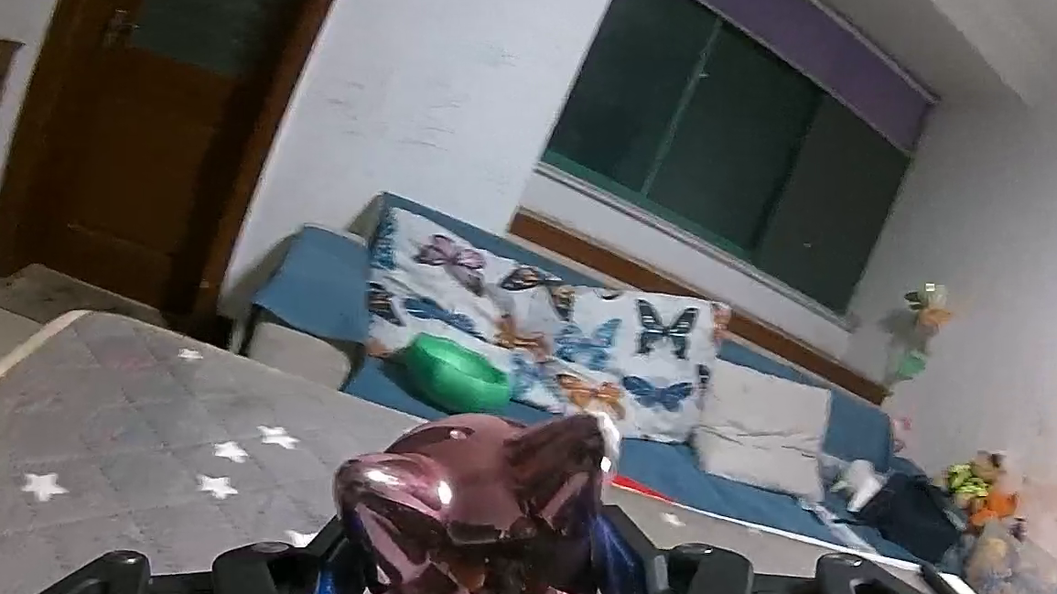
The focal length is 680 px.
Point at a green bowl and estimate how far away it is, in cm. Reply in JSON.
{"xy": [457, 380], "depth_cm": 147.1}
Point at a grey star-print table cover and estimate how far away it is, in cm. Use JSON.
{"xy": [111, 434], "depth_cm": 37.0}
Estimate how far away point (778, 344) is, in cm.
265.3
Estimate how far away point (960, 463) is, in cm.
223.0
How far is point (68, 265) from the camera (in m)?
2.072
